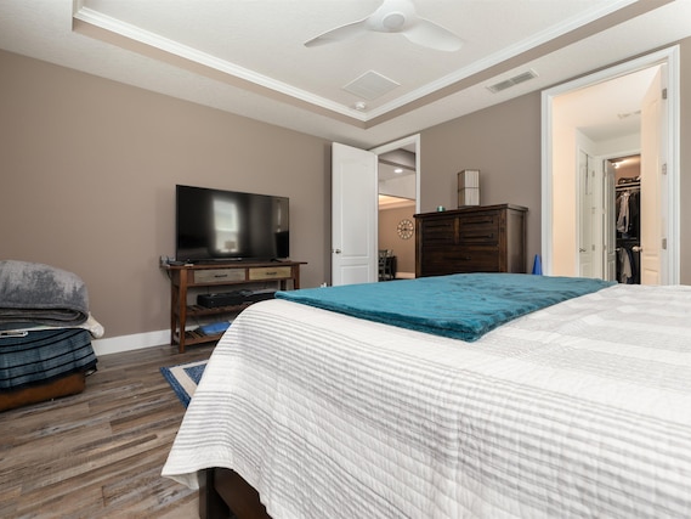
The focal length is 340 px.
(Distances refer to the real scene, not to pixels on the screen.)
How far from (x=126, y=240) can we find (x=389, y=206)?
8.44m

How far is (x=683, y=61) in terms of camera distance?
252 cm

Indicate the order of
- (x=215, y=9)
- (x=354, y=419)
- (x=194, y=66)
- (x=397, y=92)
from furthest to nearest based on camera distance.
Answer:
1. (x=397, y=92)
2. (x=194, y=66)
3. (x=215, y=9)
4. (x=354, y=419)

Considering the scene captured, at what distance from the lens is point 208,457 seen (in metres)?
0.91

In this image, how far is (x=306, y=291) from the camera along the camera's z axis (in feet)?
4.02

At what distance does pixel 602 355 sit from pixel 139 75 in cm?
363

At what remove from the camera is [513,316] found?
0.84 metres

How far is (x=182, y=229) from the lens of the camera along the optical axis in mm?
3103

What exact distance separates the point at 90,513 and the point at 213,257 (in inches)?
93.0

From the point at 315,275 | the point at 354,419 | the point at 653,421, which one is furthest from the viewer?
the point at 315,275

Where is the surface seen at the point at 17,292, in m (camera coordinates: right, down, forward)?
(-1.90, 0.19, 1.89)

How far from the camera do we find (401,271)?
10.6m

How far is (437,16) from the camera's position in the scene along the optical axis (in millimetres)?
2488

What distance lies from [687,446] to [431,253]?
3.22 metres

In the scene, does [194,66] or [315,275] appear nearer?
[194,66]

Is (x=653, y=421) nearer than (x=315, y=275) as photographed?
Yes

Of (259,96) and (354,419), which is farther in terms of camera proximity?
(259,96)

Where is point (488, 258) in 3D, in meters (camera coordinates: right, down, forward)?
(1.28, -0.01, 3.06)

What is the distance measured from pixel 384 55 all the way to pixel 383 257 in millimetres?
6915

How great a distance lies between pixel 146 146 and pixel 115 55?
754mm

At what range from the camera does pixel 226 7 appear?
2316 mm

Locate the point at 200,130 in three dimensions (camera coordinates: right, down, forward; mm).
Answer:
(-1491, -1325, 3421)

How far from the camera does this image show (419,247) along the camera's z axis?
11.8ft
